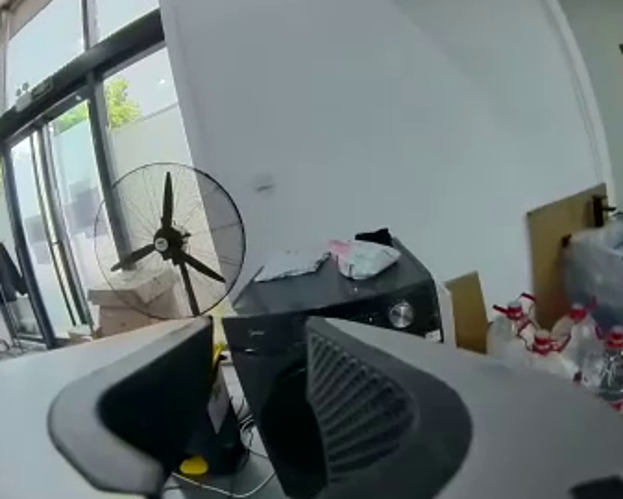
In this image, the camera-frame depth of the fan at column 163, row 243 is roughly 127 centimeters.
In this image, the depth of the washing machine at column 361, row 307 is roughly 77 centimeters.
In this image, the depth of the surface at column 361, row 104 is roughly 141 centimeters.
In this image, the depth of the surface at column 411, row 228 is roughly 158 centimeters.
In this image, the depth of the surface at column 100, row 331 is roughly 161 centimeters.
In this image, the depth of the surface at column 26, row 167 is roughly 207 centimeters.
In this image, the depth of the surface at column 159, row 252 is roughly 134 centimeters.
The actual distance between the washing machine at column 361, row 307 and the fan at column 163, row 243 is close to 101 centimeters.
